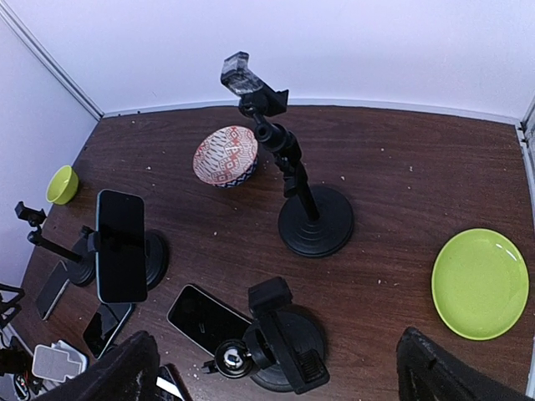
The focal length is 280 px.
Does the phone stand at (281, 351) lie closer than 3.4 centimetres to the tips of the claw? (Y/N)
N

right of the claw: the patterned bowl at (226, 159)? (Y/N)
N

In the approach direction, what's the distance between the fingertips and the patterned bowl, in cm? Digits only.
43.5

